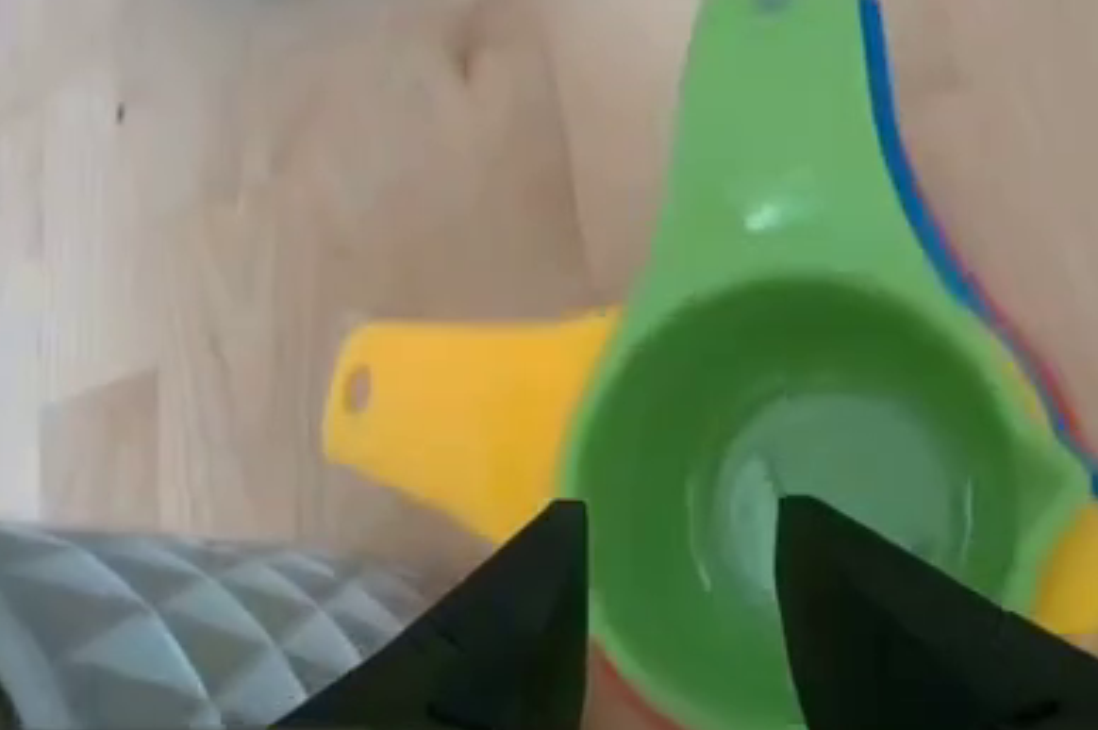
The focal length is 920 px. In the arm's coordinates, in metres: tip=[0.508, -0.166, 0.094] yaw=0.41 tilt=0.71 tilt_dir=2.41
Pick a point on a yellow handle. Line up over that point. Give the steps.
Yellow handle: at (454, 417)
Spot straight below the gripper: (759, 567)
Error right in the image ≈ -0.053 m
Error up in the image ≈ 0.029 m
Image right, in the arm's axes = (cos(yaw), sin(yaw)) = (cos(0.41), sin(0.41)) = (0.917, 0.399)
Image up, in the arm's axes = (-sin(yaw), cos(yaw)) = (-0.399, 0.917)
Move = error right * image right + error up * image up = -0.053 * (0.917, 0.399) + 0.029 * (-0.399, 0.917) = (-0.060, 0.005) m
Target = tip + move = (0.508, -0.166) + (-0.060, 0.005) = (0.448, -0.161) m
Distance to move = sqrt((-0.060)^2 + 0.005^2) = 0.060 m
Lined up before the move (within 0.02 m)? 0.060 >= 0.02, so no
